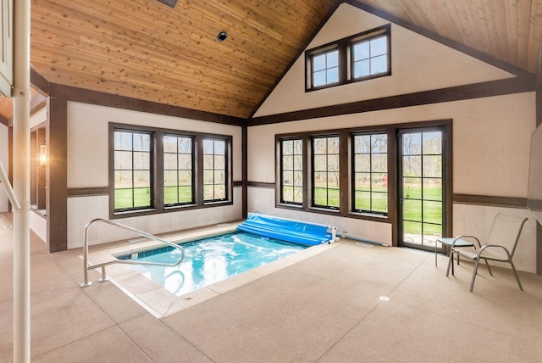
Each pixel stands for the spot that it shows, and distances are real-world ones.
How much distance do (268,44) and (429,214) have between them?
4.75 meters

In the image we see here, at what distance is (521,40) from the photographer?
349 centimetres

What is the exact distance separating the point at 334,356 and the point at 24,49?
271 centimetres

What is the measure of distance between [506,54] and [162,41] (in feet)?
17.6

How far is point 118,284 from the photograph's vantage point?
3.67 metres

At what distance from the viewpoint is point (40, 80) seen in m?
4.61

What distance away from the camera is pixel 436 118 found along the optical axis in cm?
491

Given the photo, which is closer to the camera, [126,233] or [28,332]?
[28,332]

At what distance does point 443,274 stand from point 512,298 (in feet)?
2.67

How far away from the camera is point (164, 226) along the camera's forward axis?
650cm

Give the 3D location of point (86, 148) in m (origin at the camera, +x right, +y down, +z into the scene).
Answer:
(-3.45, -0.61, 5.33)

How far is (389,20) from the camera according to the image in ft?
17.7

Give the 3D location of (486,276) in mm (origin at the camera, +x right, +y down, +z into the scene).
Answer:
(3003, 1328, 3971)

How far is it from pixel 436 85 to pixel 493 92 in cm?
83

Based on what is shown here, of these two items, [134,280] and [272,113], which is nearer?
[134,280]

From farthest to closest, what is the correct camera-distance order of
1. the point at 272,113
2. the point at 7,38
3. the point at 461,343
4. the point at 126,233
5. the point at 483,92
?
the point at 272,113 > the point at 126,233 > the point at 483,92 > the point at 461,343 > the point at 7,38

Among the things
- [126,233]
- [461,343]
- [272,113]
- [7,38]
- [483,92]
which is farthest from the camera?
[272,113]

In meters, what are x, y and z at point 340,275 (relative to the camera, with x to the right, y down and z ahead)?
(0.98, 1.33, 4.04)

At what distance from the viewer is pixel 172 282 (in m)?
4.11

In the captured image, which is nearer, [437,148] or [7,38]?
[7,38]

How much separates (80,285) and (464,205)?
5.79 meters

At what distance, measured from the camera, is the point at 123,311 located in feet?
9.79

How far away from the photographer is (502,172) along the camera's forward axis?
14.2 ft
